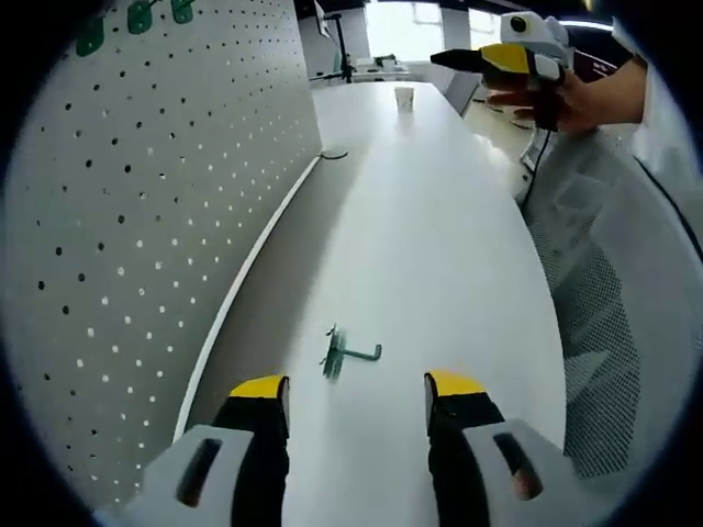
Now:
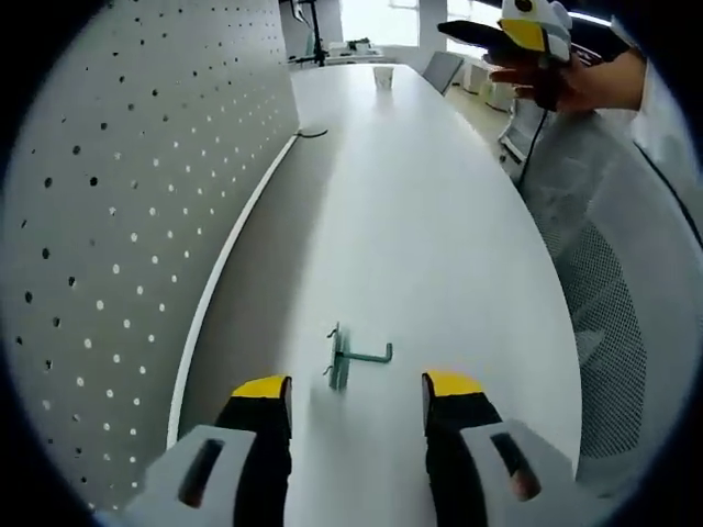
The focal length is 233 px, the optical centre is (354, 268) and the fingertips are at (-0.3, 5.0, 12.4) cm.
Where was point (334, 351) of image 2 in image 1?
[329, 347]
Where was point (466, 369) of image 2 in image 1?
[464, 370]
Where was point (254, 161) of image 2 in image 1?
[277, 183]
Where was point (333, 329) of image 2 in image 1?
[331, 329]
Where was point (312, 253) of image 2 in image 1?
[325, 266]
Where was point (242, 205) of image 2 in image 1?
[263, 224]
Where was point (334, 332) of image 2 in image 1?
[332, 331]
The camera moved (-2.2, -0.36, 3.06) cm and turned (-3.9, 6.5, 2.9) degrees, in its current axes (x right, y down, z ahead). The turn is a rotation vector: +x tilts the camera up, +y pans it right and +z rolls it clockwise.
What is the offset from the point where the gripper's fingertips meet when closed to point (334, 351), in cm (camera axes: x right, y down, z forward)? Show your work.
Match in image 1: (329, 347)
Lens distortion: small
Without the rotation = (329, 347) rotated by (3.9, -6.5, -2.9) degrees = (306, 333)
Shift in x = 306 - 334 = -28 px
Pixels from centre = 306 - 354 = -48 px
Depth = (focal length × move right - pixels from centre × move ahead) / shift = (233 × (-2.2) - (-48) × 3.06) / (-28) = (-512.6 - (-146.88)) / (-28) = -365.72 / (-28) = 13.1 cm
Right of the camera ≈ -1.2 cm
Down from the camera ≈ 4.9 cm
From the fingertips = (right, down, depth) - fingertips = (-1.2, 4.9, 13.1) - (-0.3, 5.0, 12.4) = (-0.9, -0.1, 0.7) cm
Would the fingertips close on that exact spot? maybe
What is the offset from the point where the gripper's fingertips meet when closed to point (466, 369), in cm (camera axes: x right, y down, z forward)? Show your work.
Match in image 1: (464, 370)
Lens distortion: too large to triangulate
Depth by eye ≈ 14.3 cm
Right of the camera ≈ 8.1 cm
Down from the camera ≈ 7.3 cm
From the fingertips = (right, down, depth) - fingertips = (8.1, 7.3, 14.3) - (-0.3, 5.0, 12.4) = (8.4, 2.3, 1.9) cm
Would the fingertips close on that exact spot? no
